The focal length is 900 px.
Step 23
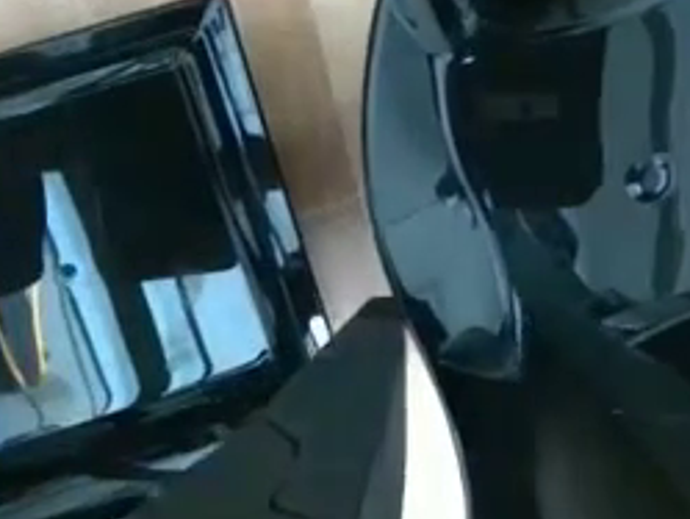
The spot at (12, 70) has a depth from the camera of 4.2 in.
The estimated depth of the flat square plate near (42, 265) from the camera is 4.8 in.
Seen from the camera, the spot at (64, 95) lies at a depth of 4.4 in.
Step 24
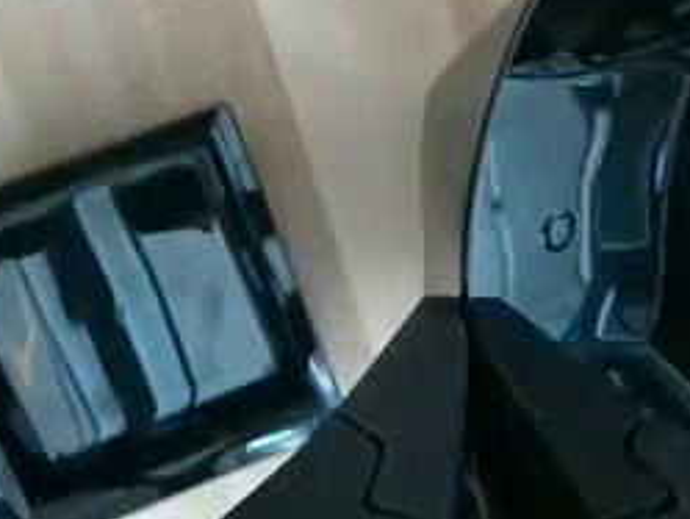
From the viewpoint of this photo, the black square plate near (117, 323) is 6.5 in away.
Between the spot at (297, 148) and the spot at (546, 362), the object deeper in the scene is the spot at (297, 148).
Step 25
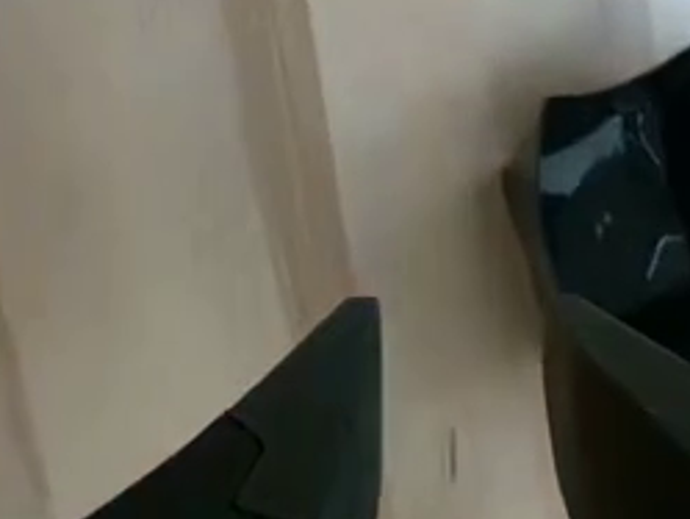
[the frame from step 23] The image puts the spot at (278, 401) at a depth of 3.1 in.
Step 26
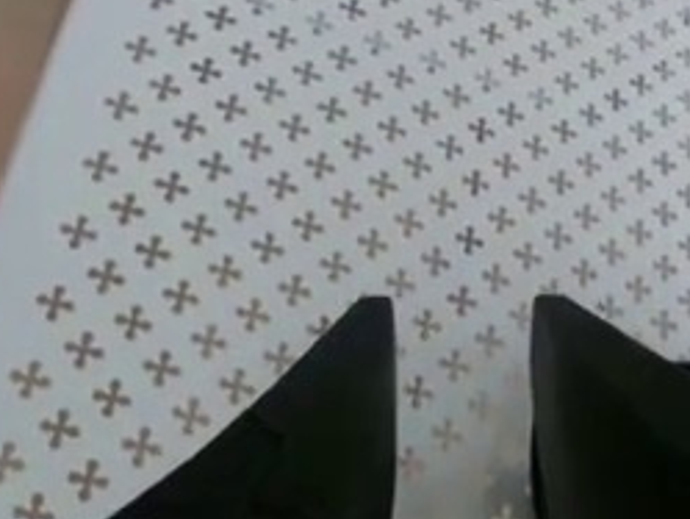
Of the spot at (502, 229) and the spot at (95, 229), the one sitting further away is the spot at (502, 229).
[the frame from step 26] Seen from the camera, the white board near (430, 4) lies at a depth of 9.7 in.
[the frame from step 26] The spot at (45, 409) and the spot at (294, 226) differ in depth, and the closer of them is the spot at (45, 409).
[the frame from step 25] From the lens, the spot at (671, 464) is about 3.0 in away.
